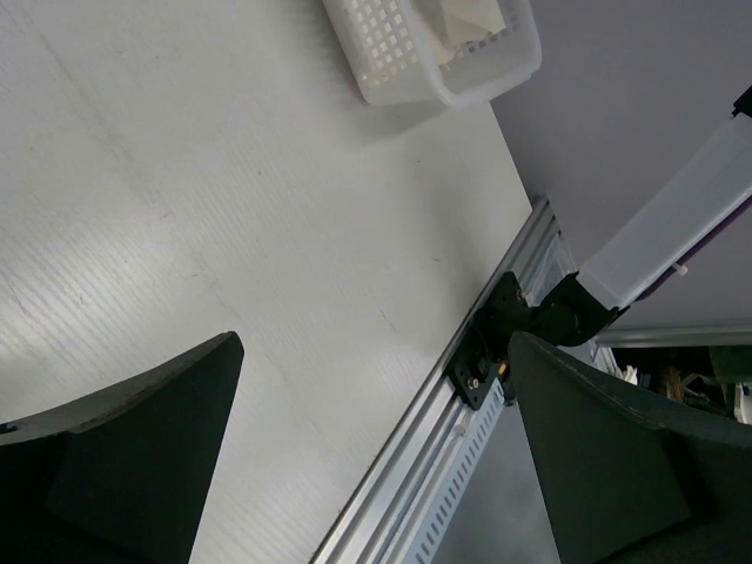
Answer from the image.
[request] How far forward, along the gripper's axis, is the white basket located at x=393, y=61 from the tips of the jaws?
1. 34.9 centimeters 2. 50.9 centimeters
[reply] 1
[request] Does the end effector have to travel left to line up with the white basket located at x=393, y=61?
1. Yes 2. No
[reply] 2
